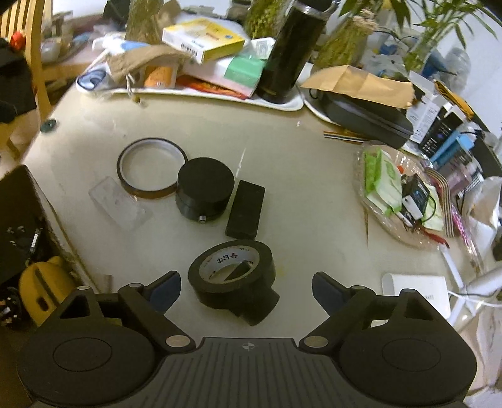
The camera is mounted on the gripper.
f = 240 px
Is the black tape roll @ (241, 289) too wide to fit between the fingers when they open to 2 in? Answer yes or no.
Yes

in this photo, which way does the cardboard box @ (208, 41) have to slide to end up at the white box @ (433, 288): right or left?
right

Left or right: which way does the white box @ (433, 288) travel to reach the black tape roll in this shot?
left

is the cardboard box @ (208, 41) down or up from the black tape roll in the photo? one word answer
up

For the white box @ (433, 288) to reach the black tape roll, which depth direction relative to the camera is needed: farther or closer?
closer

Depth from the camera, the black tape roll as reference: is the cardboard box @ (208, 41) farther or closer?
farther

